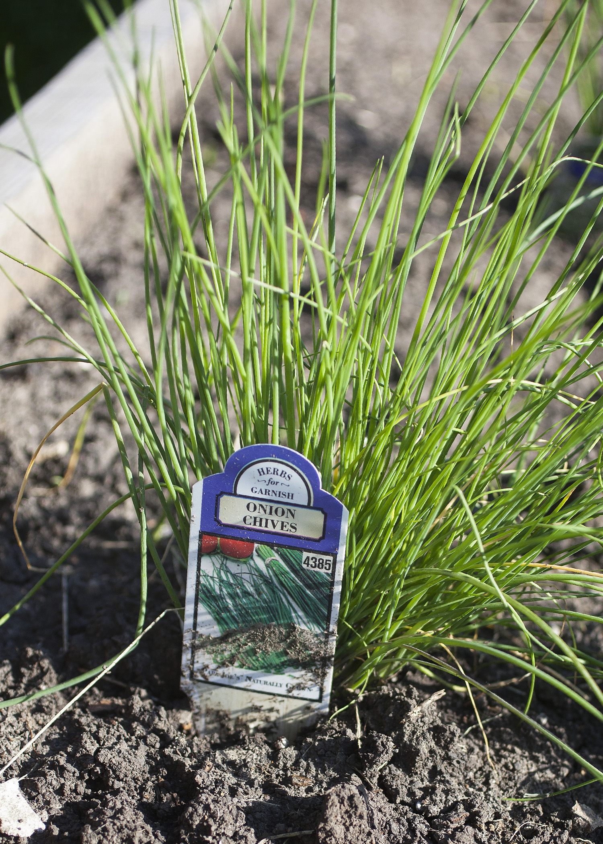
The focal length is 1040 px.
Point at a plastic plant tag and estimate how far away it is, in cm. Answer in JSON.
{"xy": [263, 592], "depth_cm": 40.0}
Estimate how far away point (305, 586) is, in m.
0.395
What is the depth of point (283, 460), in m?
0.375
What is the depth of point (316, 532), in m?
0.385
